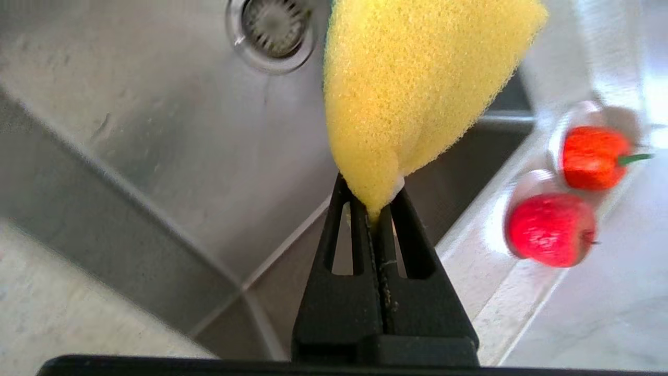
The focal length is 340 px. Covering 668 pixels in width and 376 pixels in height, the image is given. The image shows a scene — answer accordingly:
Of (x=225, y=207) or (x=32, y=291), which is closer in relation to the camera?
(x=32, y=291)

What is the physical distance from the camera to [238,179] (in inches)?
17.52

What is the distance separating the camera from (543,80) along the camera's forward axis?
0.36 meters

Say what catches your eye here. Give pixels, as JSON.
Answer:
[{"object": "sponge", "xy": [412, 83]}]

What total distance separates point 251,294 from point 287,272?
2.24 inches

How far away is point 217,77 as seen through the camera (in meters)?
0.42

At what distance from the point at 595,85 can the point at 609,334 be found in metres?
0.28

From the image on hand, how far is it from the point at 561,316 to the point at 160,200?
45.6 centimetres

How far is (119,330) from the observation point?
0.20 metres

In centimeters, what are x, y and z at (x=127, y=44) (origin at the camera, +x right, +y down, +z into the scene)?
(-22.6, -15.6, 36.2)

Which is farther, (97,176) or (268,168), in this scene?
(268,168)

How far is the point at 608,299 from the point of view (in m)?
0.33

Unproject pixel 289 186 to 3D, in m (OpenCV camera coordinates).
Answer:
(-0.065, -0.003, 0.483)

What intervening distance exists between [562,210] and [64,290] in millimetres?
393

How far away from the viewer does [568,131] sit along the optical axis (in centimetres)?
37.5

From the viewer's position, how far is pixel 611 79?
14.95 inches

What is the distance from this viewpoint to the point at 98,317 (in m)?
0.20

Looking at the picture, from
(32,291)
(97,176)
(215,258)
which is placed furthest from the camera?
(215,258)
